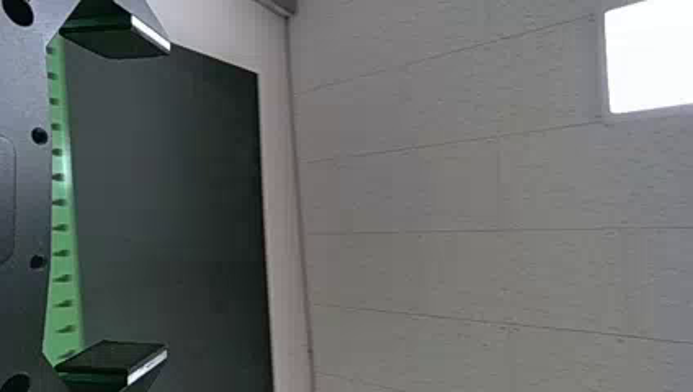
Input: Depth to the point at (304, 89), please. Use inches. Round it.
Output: about 57 in
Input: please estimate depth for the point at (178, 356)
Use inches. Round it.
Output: about 38 in
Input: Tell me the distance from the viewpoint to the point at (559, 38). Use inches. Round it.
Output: about 40 in
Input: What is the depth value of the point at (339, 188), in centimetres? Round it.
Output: about 140 cm
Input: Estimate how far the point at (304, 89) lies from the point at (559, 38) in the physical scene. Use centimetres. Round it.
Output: about 90 cm
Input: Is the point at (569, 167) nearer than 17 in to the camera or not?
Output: no
